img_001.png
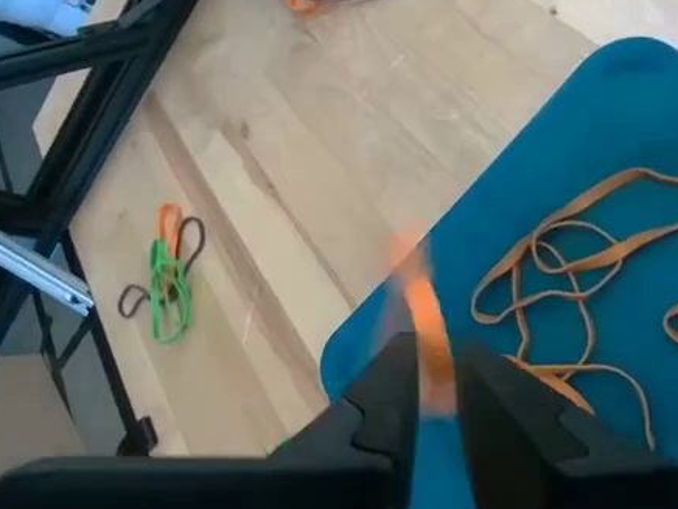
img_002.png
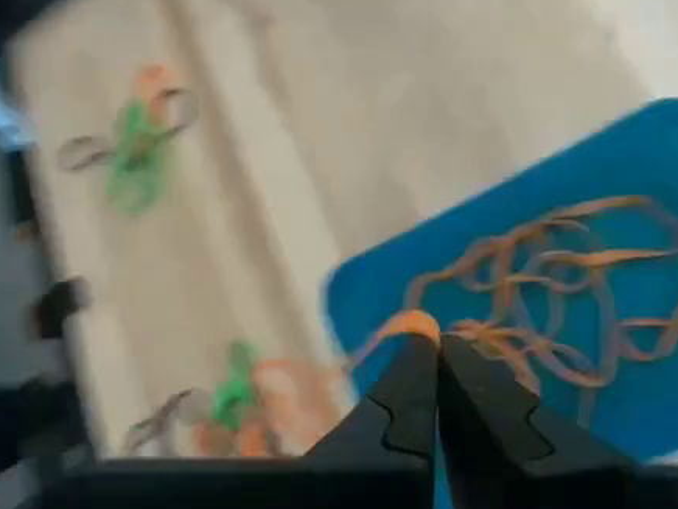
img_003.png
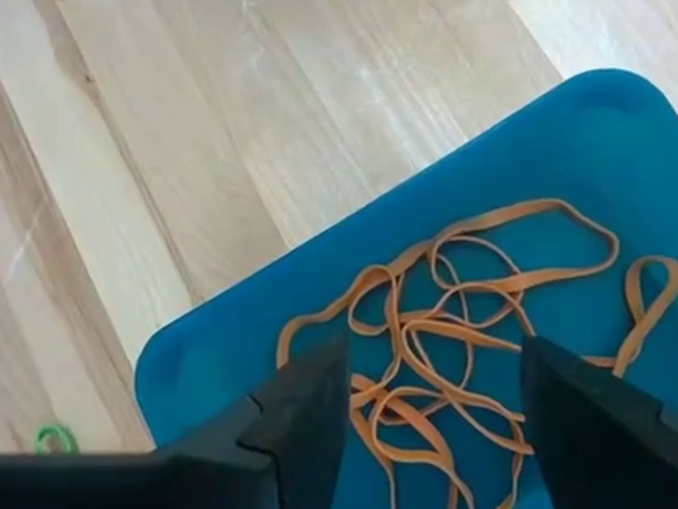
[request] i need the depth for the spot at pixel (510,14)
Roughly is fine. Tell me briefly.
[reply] 0.22 m or so.
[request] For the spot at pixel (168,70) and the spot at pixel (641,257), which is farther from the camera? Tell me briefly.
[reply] The spot at pixel (168,70) is the farther one.
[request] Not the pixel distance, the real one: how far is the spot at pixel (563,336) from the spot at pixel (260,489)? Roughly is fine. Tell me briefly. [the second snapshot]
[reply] About 0.25 m.
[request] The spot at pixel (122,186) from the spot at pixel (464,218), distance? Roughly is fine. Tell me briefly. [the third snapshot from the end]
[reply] Estimated: 0.41 m.
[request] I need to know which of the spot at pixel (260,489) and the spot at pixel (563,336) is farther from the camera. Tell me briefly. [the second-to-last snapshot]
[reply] The spot at pixel (563,336) is the more distant one.
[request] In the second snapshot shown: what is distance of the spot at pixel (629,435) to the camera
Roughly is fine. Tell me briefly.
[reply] About 0.23 m from the camera.
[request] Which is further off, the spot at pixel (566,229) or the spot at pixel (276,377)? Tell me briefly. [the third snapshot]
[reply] the spot at pixel (566,229)
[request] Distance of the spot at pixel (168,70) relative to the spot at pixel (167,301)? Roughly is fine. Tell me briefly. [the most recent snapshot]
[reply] Somewhere around 0.11 m.
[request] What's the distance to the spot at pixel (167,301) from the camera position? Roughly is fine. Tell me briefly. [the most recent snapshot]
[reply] I'd estimate 0.25 m.
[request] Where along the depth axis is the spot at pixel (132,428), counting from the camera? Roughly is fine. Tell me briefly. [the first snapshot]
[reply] About 0.43 m from the camera.
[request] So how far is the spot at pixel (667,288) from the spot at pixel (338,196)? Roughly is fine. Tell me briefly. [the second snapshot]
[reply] Approximately 0.19 m.
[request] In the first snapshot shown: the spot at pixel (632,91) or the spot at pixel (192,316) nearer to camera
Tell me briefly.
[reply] The spot at pixel (632,91) is nearer the lens.
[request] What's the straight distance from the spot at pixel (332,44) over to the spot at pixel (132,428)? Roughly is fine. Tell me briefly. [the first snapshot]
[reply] It's about 0.34 m.
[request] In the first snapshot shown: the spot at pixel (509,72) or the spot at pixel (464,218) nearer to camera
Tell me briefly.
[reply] The spot at pixel (464,218) sits closer.
